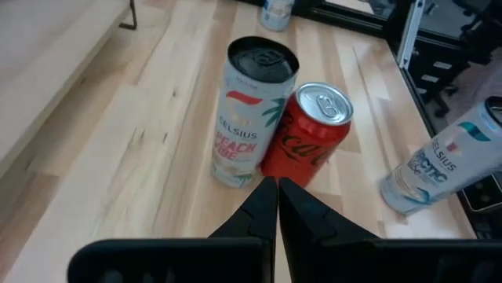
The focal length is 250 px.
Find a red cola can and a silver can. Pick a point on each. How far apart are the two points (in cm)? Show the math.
Red cola can: pixel (314, 124), depth ≈ 21.4 cm
Silver can: pixel (262, 66), depth ≈ 18.7 cm
Offset in the image plane ≈ 6.1 cm
Depth offset = 21.4 - 18.7 = 2.7 cm
Straight-line distance = sqrt(offset in the image plane^2 + depth offset^2) = sqrt(6.1^2 + 2.7^2) = 6.7 cm
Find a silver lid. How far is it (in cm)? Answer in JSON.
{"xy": [323, 101], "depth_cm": 22.7}
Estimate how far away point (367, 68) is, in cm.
50.9
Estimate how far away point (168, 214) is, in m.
0.260
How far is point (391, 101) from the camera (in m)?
0.460
